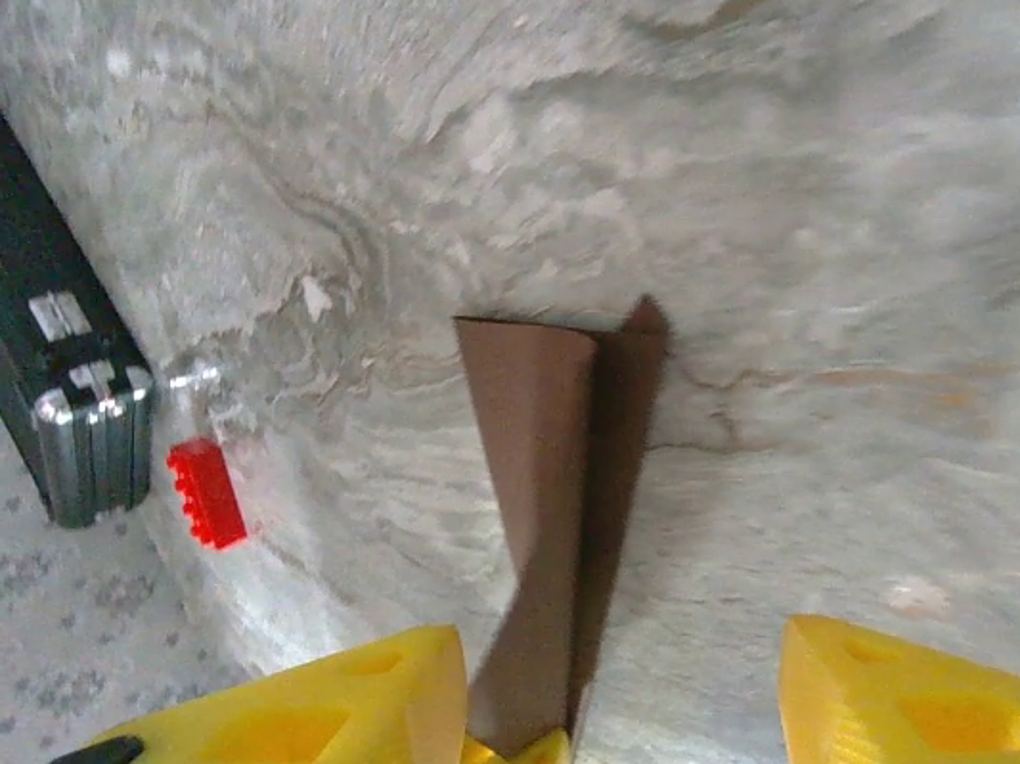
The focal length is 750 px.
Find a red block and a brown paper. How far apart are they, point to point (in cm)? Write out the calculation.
Red block: pixel (198, 460), depth: about 43.9 cm
Brown paper: pixel (563, 397), depth: about 19.9 cm
Gap in the image plane: about 23.7 cm
Depth gap = 43.9 - 19.9 = 24.0 cm
Straight-line distance = sqrt(gap in the image plane^2 + depth gap^2) = sqrt(23.7^2 + 24.0^2) = 33.7 cm
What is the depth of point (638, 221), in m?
0.17
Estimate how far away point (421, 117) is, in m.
0.21
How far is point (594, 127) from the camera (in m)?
0.17
